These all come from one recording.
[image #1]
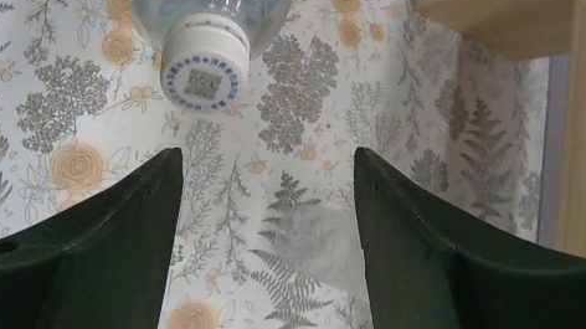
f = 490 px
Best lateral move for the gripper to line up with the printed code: left.
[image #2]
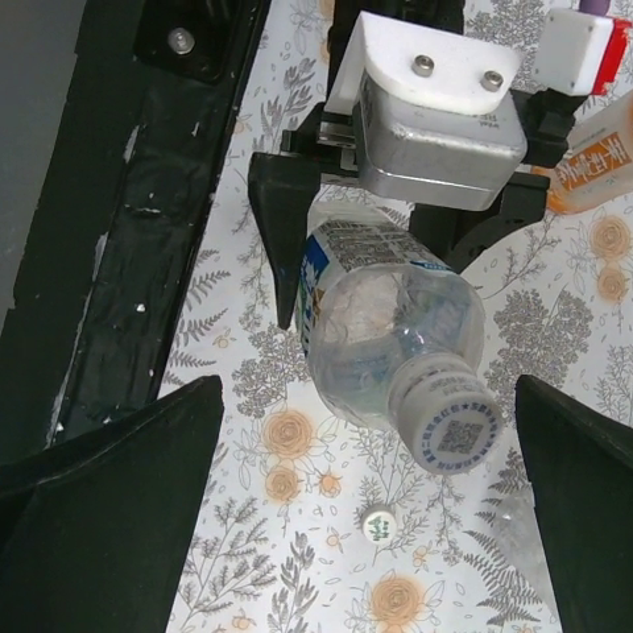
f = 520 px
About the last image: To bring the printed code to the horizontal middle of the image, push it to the left.
